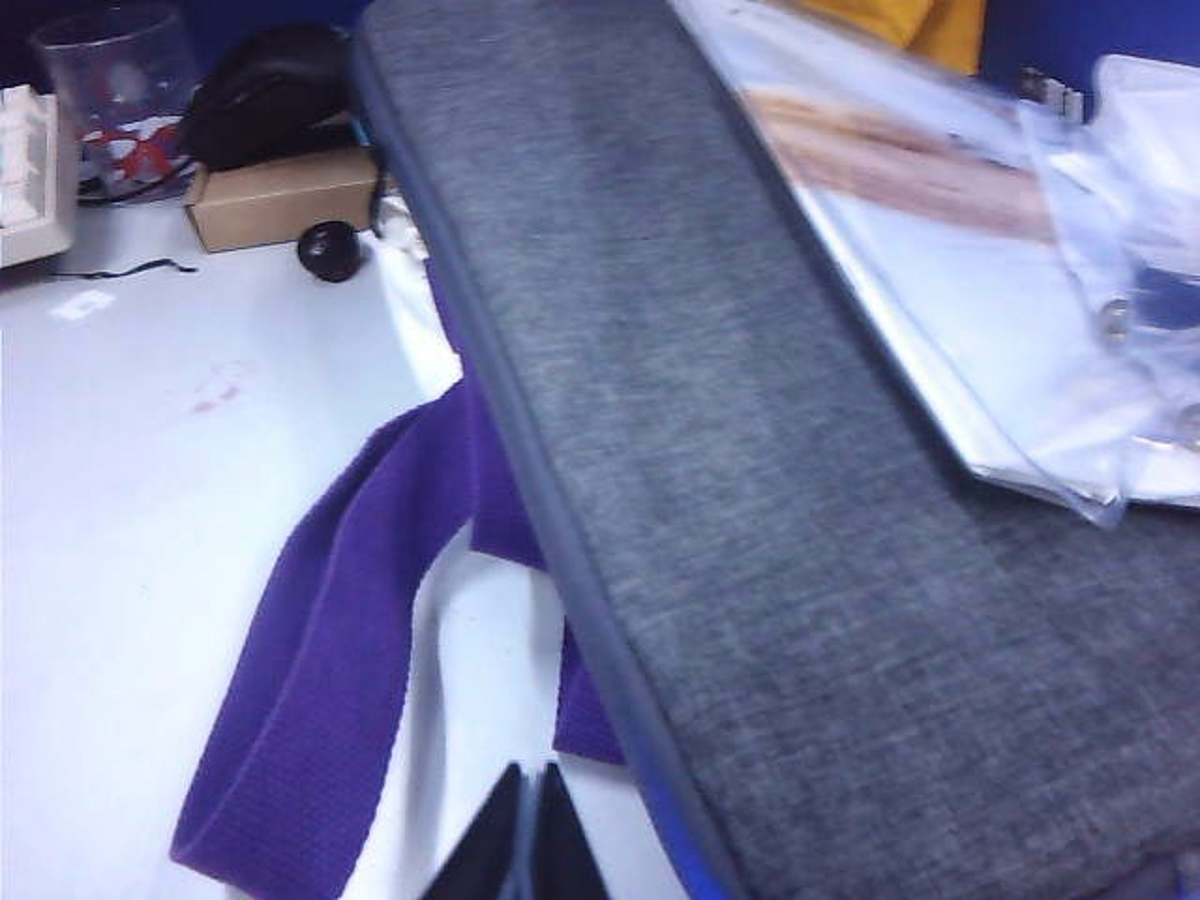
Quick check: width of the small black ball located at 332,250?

0.029 meters.

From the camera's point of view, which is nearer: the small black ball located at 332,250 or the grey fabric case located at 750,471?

The grey fabric case.

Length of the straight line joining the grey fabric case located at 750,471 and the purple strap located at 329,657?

0.105 meters.

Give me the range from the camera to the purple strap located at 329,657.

0.197 meters.

